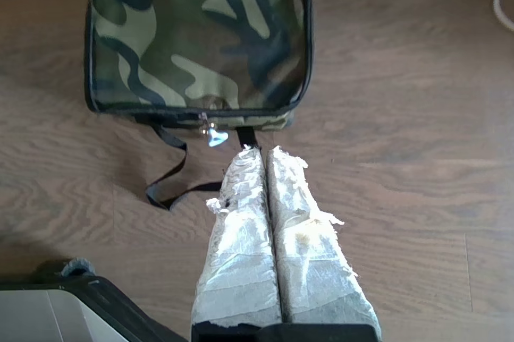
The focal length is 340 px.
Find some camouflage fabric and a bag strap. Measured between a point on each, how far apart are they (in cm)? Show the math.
Camouflage fabric: pixel (198, 49), depth: about 47.3 cm
Bag strap: pixel (245, 131), depth: about 50.0 cm
Difference in the image plane: about 12.9 cm
Depth difference = 50.0 - 47.3 = 2.7 cm
Distance = sqrt(difference in the image plane^2 + depth difference^2) = sqrt(12.9^2 + 2.7^2) = 13.2 cm
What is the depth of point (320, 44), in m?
0.625
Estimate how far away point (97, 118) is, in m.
0.650
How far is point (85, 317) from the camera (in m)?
0.370
